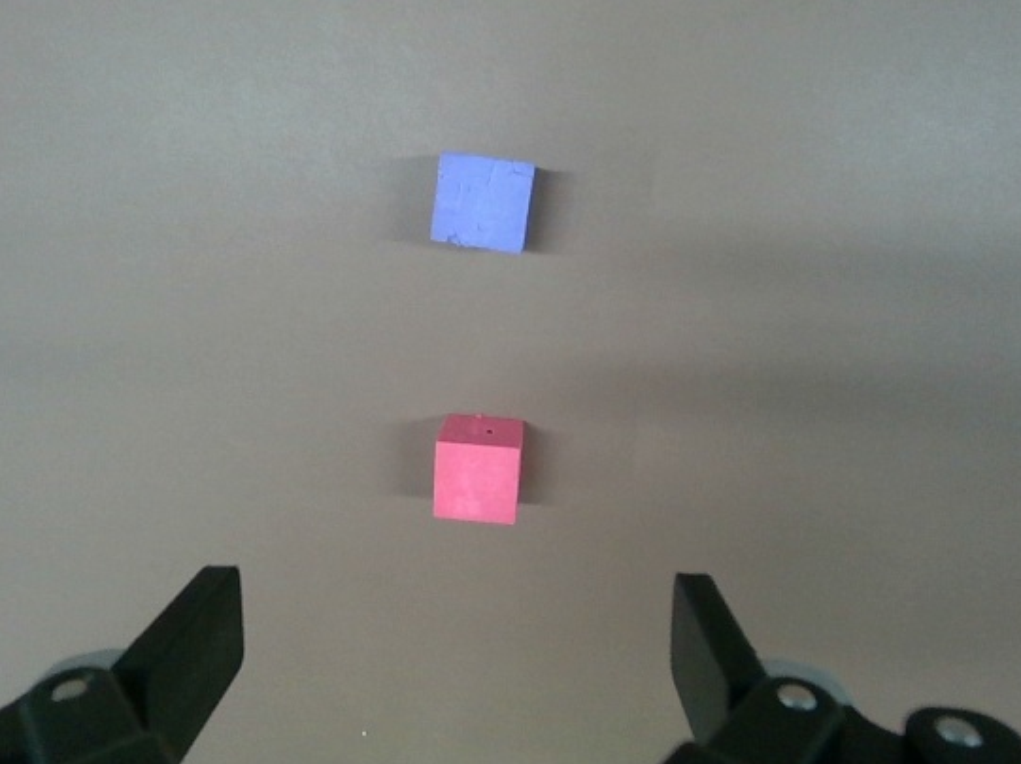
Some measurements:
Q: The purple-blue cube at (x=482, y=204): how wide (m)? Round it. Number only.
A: 0.07
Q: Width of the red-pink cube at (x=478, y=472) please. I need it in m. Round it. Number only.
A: 0.06
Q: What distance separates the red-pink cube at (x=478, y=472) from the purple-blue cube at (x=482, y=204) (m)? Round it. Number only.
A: 0.19
